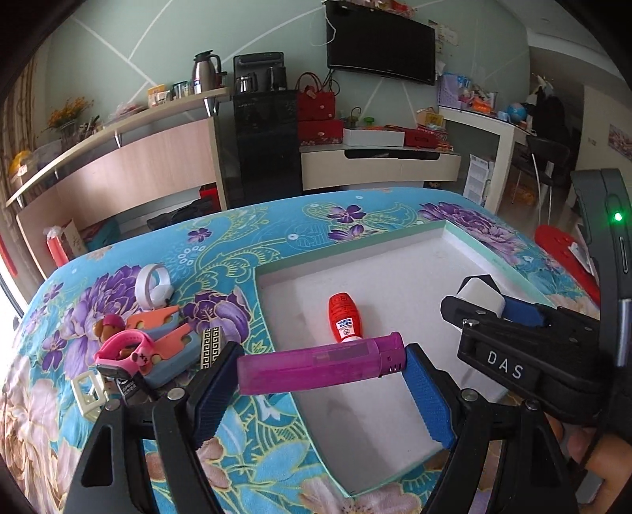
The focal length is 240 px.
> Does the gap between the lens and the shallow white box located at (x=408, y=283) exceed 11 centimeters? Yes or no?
Yes.
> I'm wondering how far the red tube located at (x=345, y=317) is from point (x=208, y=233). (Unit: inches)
About 10.9 inches.
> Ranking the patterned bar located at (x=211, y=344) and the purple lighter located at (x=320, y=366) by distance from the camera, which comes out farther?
The patterned bar.
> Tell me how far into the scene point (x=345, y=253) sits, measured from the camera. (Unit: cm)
About 29.4 centimeters.
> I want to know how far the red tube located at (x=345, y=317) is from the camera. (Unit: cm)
About 21.0 centimeters.
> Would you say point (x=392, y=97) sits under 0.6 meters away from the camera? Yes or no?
No.
